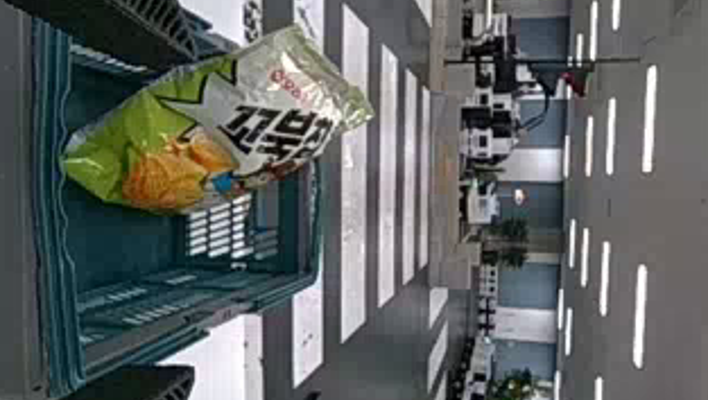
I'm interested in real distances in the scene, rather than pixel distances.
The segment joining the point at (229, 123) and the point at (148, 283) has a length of 18 cm.
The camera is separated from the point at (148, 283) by 44 cm.
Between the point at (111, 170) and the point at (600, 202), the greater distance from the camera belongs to the point at (600, 202).
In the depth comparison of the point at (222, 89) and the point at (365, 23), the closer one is the point at (222, 89).
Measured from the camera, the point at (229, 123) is 37 cm away.
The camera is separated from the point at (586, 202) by 1011 cm.
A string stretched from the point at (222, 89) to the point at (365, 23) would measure 351 cm.
